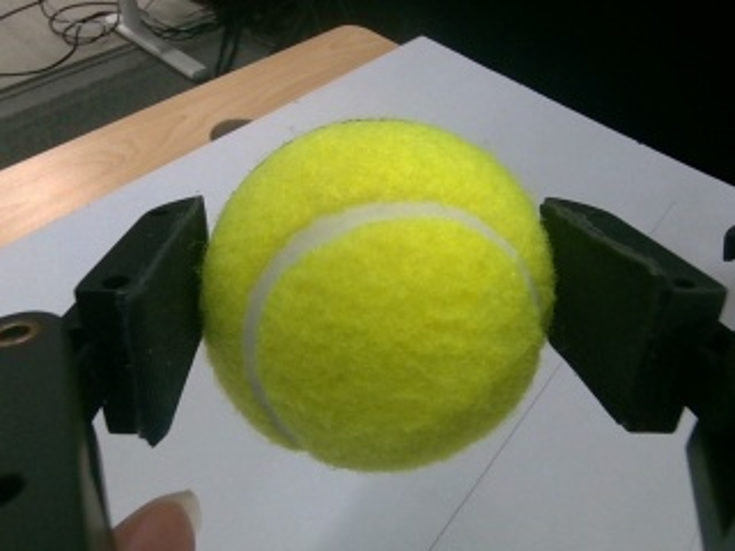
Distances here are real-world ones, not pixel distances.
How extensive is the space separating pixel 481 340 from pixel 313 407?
30 millimetres

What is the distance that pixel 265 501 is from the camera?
228 millimetres

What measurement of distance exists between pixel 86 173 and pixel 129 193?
0.239 feet

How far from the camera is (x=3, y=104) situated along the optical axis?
4.980 feet

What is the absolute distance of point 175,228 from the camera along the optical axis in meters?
0.093

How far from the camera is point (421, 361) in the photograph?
8.1 centimetres

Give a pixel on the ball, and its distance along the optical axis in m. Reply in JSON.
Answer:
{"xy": [375, 292], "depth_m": 0.079}

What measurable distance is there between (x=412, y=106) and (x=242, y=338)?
1.388 ft

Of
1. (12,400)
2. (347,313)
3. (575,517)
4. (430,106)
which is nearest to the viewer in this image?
(12,400)

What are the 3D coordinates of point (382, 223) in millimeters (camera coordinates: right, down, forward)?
(2, -8, 80)

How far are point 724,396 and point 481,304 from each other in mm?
36

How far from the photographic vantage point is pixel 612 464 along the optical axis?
26.8cm

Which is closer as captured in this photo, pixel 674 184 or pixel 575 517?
pixel 575 517

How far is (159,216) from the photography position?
0.321 ft

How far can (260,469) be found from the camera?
237 mm

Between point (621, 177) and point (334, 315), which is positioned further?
point (621, 177)

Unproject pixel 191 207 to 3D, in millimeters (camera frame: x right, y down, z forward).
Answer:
(-37, -14, 102)

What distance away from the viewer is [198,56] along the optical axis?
1846 millimetres
